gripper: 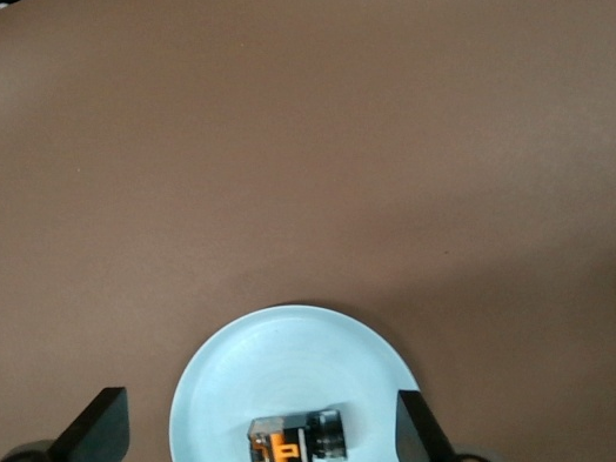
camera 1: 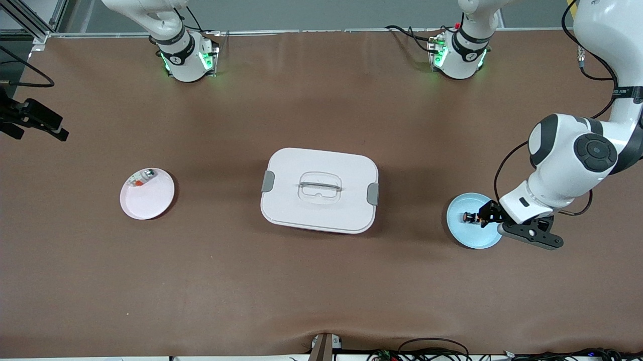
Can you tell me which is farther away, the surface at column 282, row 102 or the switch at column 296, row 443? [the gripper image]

the surface at column 282, row 102

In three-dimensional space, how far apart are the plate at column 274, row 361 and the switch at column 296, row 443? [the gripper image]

about 60 mm

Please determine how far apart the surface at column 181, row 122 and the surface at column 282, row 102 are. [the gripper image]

about 81 mm

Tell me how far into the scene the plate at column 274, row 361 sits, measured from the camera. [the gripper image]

about 337 mm

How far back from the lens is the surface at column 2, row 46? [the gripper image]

about 363 mm

